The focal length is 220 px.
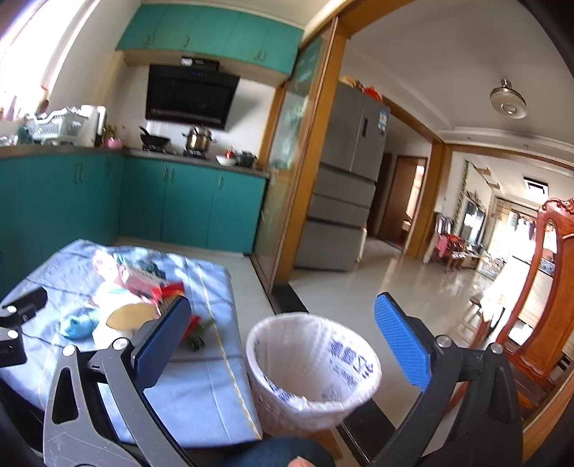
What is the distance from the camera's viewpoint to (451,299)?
2.06 m

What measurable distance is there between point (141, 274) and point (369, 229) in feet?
16.63

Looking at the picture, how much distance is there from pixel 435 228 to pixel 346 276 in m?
2.82

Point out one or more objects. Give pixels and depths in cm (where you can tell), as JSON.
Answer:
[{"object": "wooden chair", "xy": [545, 280]}, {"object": "white-lined bin", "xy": [312, 363], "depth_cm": 51.6}]

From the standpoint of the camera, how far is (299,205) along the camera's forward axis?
1472 millimetres

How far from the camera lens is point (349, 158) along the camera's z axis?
1897mm

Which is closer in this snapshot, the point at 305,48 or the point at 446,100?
the point at 305,48

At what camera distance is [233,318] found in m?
0.43

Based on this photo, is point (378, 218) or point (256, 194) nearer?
point (256, 194)

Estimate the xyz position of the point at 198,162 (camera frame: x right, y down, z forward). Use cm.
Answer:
(-70.9, -57.7, 166.4)

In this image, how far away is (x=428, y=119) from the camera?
2845 millimetres

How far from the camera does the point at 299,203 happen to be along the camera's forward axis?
1.46m

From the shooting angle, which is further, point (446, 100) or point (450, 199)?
point (450, 199)

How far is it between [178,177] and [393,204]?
453.9 centimetres

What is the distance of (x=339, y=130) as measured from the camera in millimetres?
1789

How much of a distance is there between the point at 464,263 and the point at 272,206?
4475mm

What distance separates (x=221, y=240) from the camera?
6.334 feet

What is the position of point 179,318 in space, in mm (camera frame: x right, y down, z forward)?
(-53, 43, 97)
